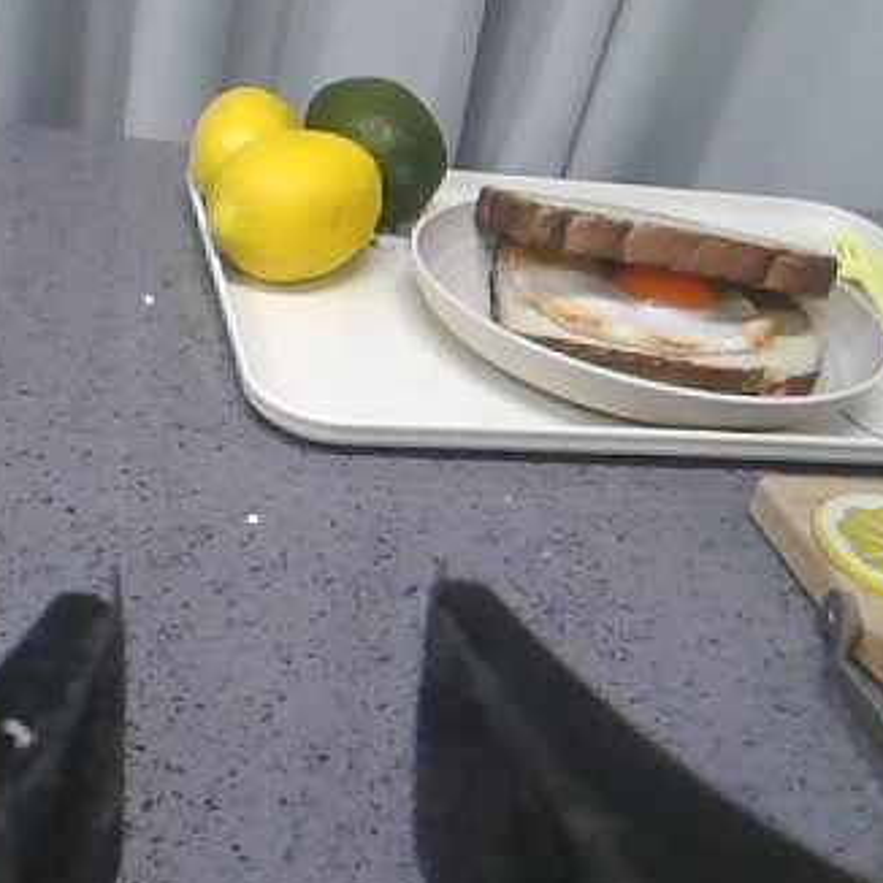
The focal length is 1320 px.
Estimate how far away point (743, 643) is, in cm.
39.1
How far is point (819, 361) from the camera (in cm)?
52.9
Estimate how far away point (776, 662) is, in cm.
38.4
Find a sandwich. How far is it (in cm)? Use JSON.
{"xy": [659, 299], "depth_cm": 53.3}
